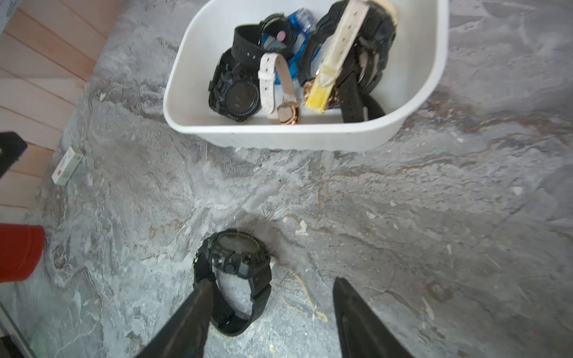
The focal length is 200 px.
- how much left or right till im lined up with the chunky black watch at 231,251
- 1.4in to the left.
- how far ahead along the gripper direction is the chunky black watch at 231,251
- About 2.3in.
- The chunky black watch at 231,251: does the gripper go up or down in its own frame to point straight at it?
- Down.
